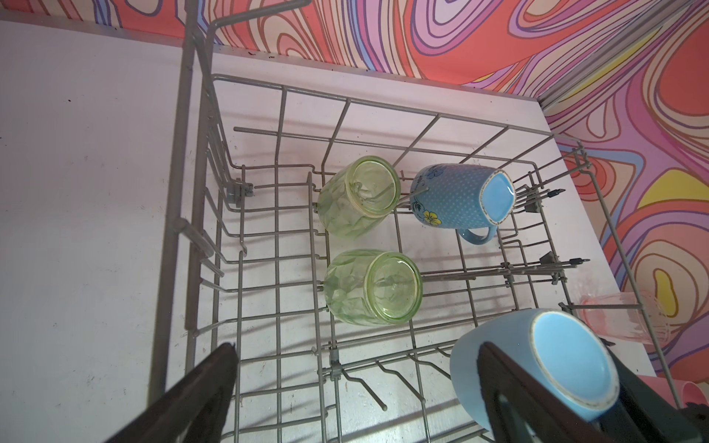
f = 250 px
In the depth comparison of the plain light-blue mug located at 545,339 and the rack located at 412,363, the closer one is the plain light-blue mug.
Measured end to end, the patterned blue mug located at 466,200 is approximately 4.5 inches.
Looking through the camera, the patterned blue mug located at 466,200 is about 10.5 inches away.
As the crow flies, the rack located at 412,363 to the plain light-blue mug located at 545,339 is 8.2 inches.
